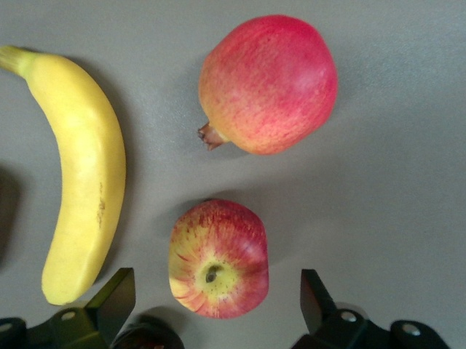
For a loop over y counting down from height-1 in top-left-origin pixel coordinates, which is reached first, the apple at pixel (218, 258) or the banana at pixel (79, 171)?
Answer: The apple.
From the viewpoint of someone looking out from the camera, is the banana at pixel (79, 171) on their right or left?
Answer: Left.
